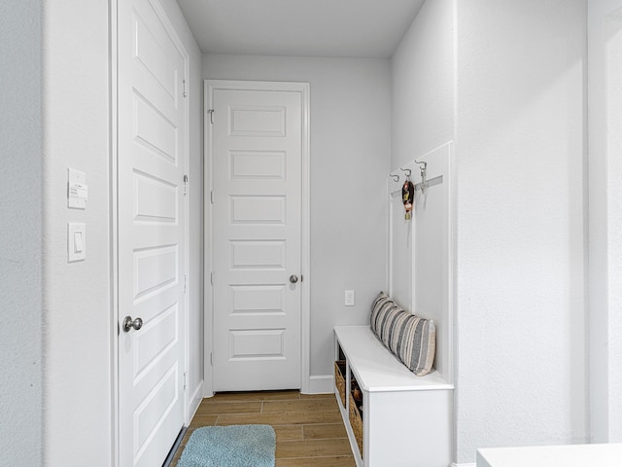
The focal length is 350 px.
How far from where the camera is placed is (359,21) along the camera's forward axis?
225 centimetres

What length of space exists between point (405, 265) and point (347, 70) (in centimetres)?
154

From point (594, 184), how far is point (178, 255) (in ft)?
7.25

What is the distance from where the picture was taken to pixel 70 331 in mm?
1036

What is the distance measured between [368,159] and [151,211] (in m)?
1.67

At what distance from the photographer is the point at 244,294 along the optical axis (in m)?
2.68

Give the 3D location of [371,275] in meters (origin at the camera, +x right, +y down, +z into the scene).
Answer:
(0.47, 0.33, 2.74)

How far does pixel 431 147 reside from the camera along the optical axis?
6.38ft

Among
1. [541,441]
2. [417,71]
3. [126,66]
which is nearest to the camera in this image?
[126,66]

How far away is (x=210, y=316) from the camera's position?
2.65m

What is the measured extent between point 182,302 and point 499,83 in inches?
82.6

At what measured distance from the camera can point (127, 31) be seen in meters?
1.42

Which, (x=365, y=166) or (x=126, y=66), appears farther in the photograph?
(x=365, y=166)

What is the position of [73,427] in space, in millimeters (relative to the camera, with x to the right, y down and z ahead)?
(-704, 574, 1049)

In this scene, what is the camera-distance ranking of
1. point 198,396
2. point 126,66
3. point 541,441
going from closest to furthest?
point 126,66 < point 541,441 < point 198,396

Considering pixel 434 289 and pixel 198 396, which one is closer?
pixel 434 289

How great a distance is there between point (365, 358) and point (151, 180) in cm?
152

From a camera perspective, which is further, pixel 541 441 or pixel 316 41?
pixel 316 41

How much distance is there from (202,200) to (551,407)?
2.43 meters

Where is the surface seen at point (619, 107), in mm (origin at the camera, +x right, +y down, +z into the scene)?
(1442, -588, 1654)

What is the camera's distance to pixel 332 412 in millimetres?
2439

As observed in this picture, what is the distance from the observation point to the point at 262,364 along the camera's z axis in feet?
8.85

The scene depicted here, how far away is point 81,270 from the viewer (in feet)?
3.60
